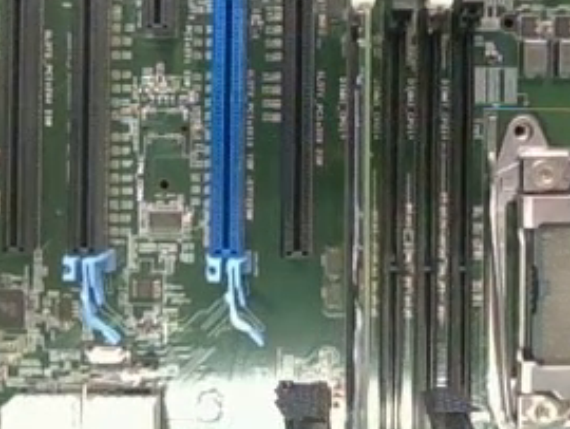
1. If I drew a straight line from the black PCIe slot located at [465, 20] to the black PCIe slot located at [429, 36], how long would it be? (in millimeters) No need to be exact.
roughly 12 mm
